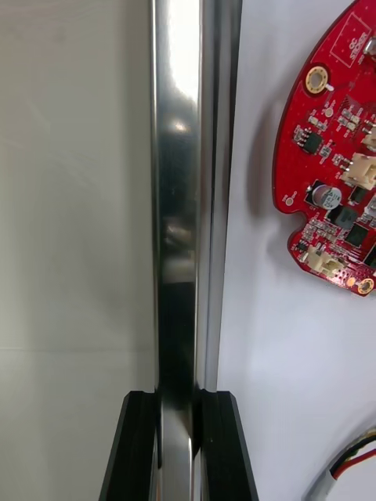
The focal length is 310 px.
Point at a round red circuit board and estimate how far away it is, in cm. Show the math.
Location: (337, 180)
Opposite edges: (324, 34), (324, 279)
Size in the image = 279 − 34 = 245 px
True size ≈ 7.5 cm
Depth = focal length × true size ÷ size in the image = 310 × 7.5 ÷ 245 = 9.5 cm
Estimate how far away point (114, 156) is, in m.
0.102
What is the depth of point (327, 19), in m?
0.092
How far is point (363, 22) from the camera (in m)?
0.083
